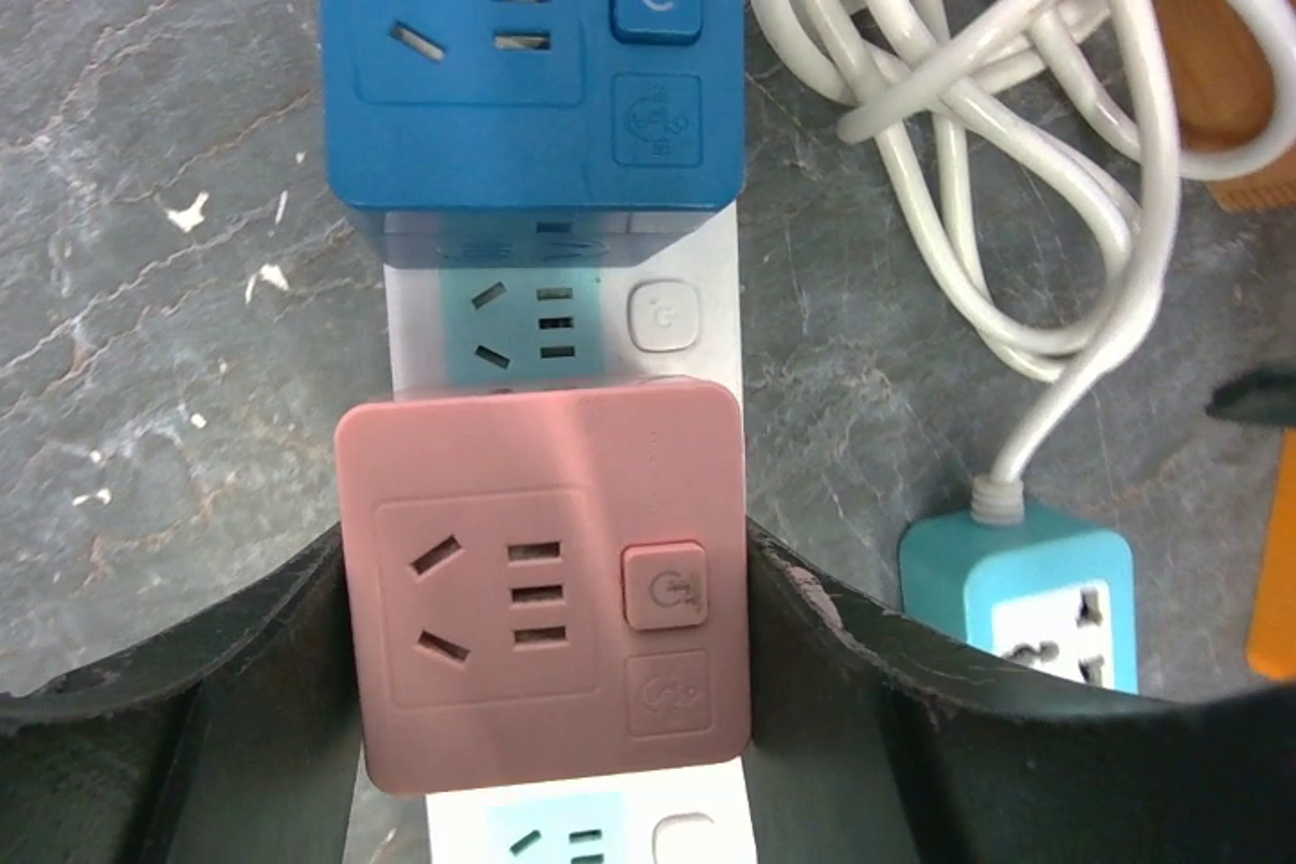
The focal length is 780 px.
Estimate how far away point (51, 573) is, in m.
0.20
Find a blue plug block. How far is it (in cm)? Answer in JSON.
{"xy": [1034, 575], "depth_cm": 20.1}
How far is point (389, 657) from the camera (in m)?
0.11
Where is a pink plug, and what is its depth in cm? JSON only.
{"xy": [546, 504], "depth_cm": 11.1}
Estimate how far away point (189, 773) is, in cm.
6.8
